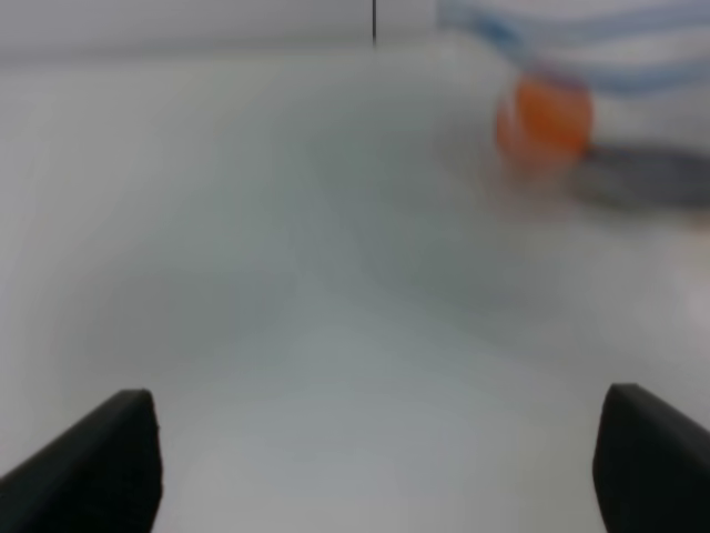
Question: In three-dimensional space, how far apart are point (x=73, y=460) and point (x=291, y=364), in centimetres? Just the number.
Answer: 35.5

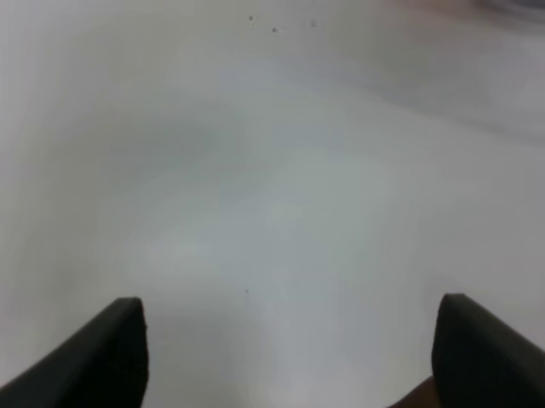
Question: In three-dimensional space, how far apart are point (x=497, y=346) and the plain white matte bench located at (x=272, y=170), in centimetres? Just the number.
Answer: 28.0

